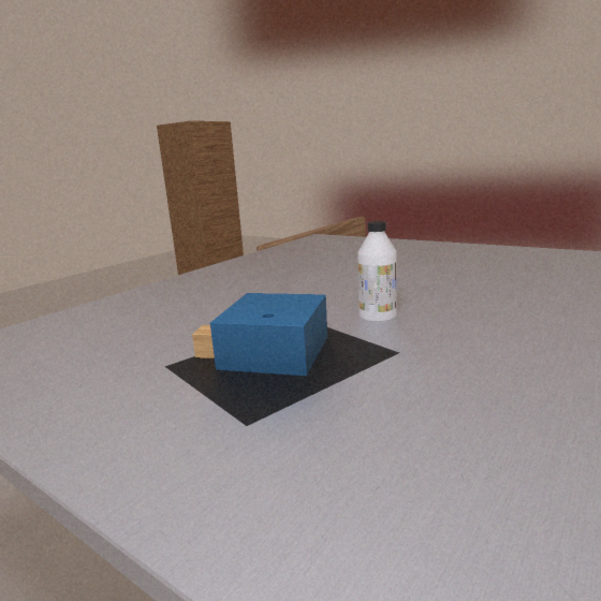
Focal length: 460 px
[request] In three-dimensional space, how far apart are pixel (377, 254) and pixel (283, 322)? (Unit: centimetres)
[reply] 22.9 centimeters.
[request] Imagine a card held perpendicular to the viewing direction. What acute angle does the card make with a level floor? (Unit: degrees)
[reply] 72 degrees.
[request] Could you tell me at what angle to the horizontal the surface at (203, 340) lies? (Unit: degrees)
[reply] 89 degrees.
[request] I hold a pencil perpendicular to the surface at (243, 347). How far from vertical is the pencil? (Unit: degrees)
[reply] 90 degrees.
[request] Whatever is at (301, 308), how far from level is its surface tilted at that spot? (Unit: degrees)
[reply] 0 degrees.
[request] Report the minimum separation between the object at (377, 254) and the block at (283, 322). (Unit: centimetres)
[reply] 9.6 centimeters.
